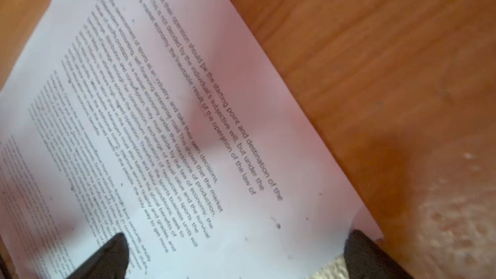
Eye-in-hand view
Operator: Please say if the paper sheet at x=148, y=132 is on the left or right of the tool.
Robot: Left.
Operator: how far in front of the tool tip is the paper sheet at x=148, y=132, along the approach
Robot: Approximately 2.2 inches.
